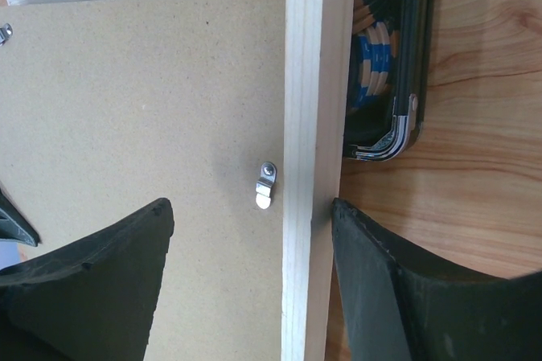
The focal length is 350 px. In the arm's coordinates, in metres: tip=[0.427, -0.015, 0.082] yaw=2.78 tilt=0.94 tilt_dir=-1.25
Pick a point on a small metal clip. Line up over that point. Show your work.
Small metal clip: pixel (268, 171)
Spot straight below the gripper: (273, 198)
Gap right in the image ≈ -0.002 m
Gap up in the image ≈ 0.012 m
Image right, in the arm's axes = (cos(yaw), sin(yaw)) = (cos(2.78), sin(2.78)) = (-0.935, 0.354)
Image up, in the arm's axes = (-sin(yaw), cos(yaw)) = (-0.354, -0.935)
Move = gap right * image right + gap up * image up = -0.002 * (-0.935, 0.354) + 0.012 * (-0.354, -0.935) = (-0.002, -0.012) m
Target = tip + move = (0.427, -0.015) + (-0.002, -0.012) = (0.425, -0.027) m
Length of the move = sqrt((-0.002)^2 + (-0.012)^2) = 0.012 m
Lined up before the move (within 0.02 m)? 0.012 < 0.02, so yes
